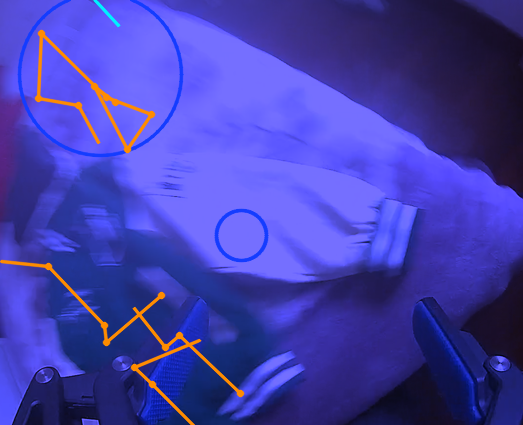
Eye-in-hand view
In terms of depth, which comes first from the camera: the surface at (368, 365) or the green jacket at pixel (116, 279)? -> the surface at (368, 365)
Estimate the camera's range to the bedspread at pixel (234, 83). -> 561 mm
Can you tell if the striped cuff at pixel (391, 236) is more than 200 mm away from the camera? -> yes
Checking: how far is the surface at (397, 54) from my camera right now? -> 914 mm
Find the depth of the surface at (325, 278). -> 394 mm
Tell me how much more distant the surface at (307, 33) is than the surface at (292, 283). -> 663 mm
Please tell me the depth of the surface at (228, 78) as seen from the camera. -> 572 mm
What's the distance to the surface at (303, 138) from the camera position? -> 468 mm
